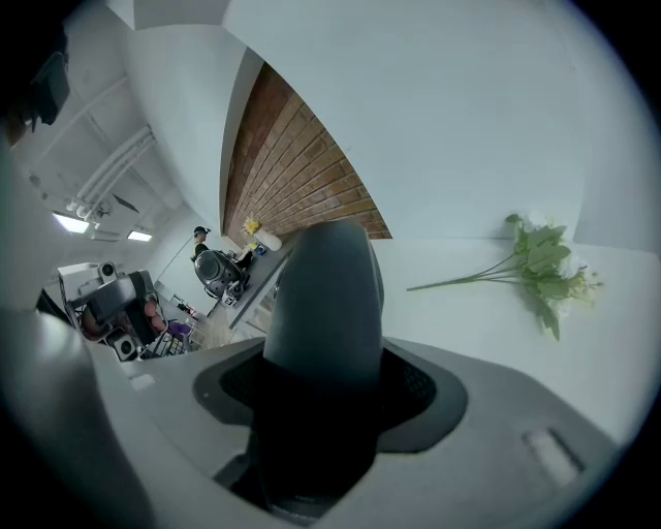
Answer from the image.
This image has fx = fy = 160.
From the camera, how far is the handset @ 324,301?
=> Approximately 76 millimetres
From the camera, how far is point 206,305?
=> Approximately 4010 millimetres
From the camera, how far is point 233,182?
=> Approximately 1101 millimetres
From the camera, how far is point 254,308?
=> Approximately 873 millimetres
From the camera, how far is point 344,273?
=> Approximately 85 millimetres
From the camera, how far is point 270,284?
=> Approximately 925 millimetres
